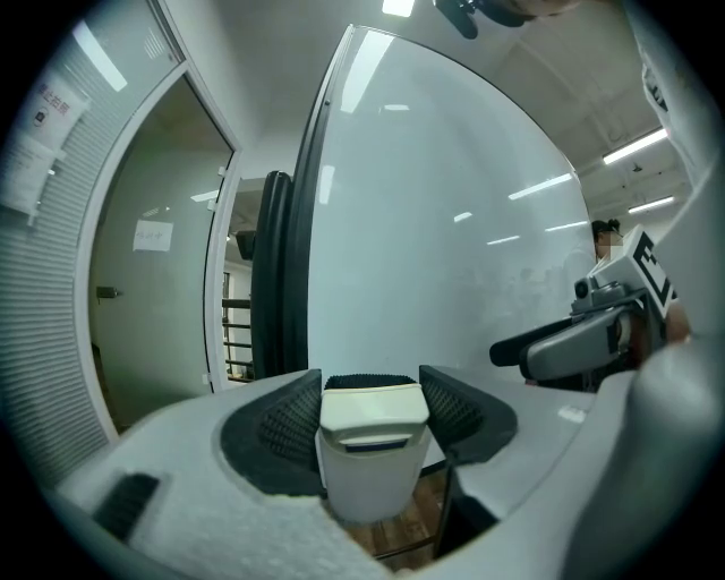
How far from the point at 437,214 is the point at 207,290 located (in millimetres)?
1542

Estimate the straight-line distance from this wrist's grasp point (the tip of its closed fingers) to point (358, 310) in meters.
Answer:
0.045

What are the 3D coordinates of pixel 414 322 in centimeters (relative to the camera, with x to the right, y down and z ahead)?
(4.4, 3.0, 14.7)

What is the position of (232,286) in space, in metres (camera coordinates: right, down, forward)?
(-3.341, -0.062, 3.700)

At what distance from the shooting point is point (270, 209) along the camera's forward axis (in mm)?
108

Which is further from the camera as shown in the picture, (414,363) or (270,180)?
(414,363)

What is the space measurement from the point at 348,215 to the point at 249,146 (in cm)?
204.2

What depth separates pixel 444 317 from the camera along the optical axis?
156 millimetres

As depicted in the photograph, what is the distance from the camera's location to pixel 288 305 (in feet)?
0.383

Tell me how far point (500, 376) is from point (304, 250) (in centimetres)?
27.3

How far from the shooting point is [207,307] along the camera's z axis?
1025 mm

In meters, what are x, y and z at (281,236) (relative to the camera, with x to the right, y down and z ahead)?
(-0.061, -0.038, 0.114)

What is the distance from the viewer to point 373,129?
0.142m

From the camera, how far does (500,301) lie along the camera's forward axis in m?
0.178

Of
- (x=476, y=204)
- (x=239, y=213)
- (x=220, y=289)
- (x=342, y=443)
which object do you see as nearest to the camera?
(x=342, y=443)

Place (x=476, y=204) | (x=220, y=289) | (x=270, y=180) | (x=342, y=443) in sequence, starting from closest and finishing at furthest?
(x=342, y=443), (x=270, y=180), (x=476, y=204), (x=220, y=289)

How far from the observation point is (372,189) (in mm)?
140

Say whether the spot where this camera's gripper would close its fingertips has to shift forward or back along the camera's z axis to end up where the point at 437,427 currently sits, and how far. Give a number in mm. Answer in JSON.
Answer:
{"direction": "back", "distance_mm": 46}

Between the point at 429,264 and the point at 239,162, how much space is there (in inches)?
75.69

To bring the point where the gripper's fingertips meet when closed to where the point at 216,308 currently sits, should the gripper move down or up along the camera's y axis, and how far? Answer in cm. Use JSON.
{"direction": "down", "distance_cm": 10.4}

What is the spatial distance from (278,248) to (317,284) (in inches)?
1.55

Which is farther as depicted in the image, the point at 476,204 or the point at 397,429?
the point at 476,204

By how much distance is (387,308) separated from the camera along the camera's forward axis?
0.463 ft

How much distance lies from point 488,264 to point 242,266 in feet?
15.832

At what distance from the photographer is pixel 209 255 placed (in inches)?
40.93

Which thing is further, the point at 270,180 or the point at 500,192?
the point at 500,192

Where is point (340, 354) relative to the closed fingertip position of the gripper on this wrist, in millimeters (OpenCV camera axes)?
(-28, -1, 20)
